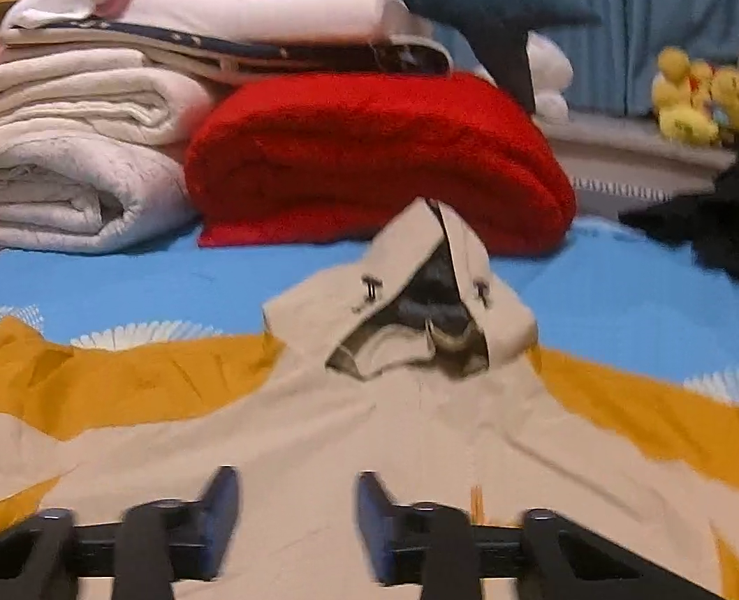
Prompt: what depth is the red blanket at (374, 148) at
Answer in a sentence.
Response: The depth is 70.7 cm.

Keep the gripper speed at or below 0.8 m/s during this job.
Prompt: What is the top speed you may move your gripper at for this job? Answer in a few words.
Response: 0.8 m/s

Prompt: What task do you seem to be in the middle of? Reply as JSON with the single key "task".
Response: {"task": "folding or arranging a hooded jacket laid out flat"}

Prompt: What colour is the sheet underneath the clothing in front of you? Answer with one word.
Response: Blue

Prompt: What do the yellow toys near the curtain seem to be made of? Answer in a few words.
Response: Soft plush fabric

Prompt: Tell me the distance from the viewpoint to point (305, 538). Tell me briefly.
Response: Somewhere near 30.2 cm.

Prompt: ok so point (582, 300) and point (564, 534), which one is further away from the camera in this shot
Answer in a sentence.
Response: The farther one is point (582, 300).

